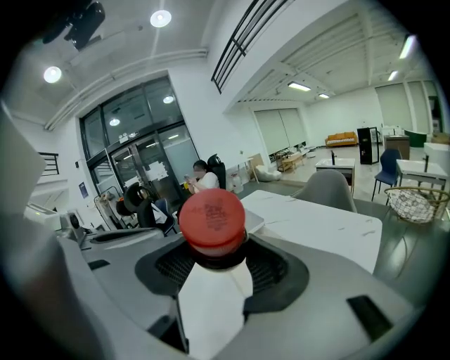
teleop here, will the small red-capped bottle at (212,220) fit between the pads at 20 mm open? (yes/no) no
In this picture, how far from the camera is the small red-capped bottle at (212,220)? 67 mm
